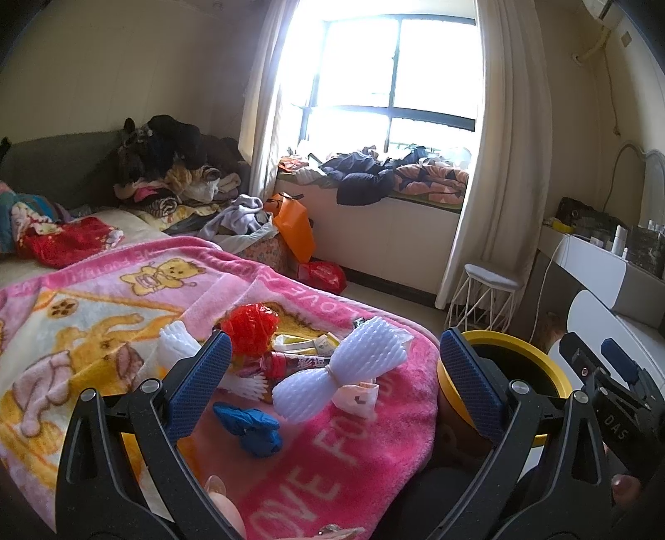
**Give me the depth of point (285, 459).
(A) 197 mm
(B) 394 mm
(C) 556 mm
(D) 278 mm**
A

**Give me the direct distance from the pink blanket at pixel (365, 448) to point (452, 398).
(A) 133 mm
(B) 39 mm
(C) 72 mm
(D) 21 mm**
A

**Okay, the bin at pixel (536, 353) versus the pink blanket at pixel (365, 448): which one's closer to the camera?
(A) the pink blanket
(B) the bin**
A

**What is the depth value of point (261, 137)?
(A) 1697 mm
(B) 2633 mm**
A

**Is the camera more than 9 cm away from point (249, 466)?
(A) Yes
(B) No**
A

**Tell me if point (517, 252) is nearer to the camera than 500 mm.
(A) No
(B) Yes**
A

